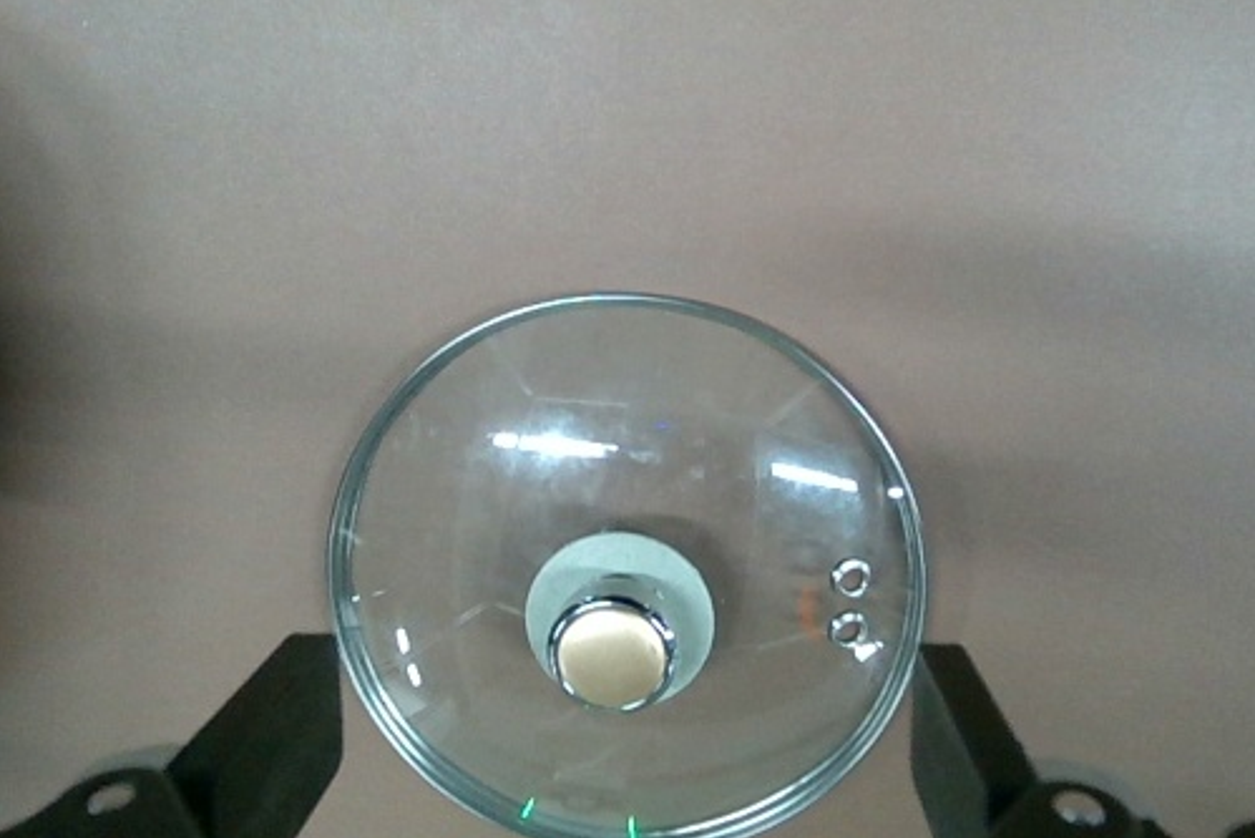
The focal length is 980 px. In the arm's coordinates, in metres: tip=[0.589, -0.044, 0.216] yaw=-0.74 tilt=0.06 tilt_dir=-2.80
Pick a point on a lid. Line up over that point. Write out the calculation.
Lid: pixel (632, 444)
Going straight down, the gripper lands at: (680, 407)
Gap right in the image ≈ -0.019 m
Gap up in the image ≈ -0.015 m
Image right, in the arm's axes = (cos(yaw), sin(yaw)) = (cos(-0.74), sin(-0.74)) = (0.738, -0.674)
Image up, in the arm's axes = (-sin(yaw), cos(yaw)) = (0.674, 0.738)
Move = gap right × image right + gap up × image up = -0.019 × (0.738, -0.674) + (-0.015) × (0.674, 0.738) = (-0.024, 0.002) m
Goal = tip + move = (0.589, -0.044) + (-0.024, 0.002) = (0.565, -0.042) m
Length of the move = √((-0.024)² + 0.002²) = 0.024 m
Already lined up (within 0.02 m)? 0.024 ≥ 0.02, so no
